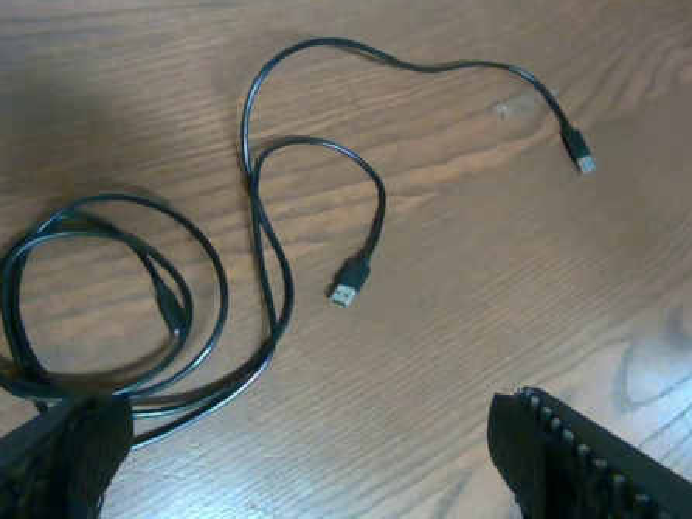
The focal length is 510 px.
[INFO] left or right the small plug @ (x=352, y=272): Right
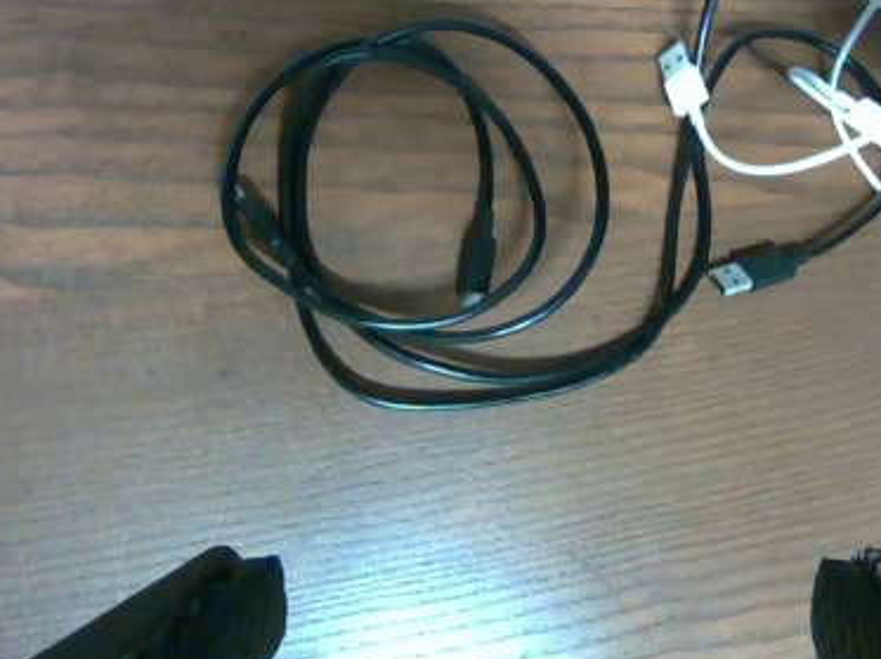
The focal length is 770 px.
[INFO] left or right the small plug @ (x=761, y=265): Right
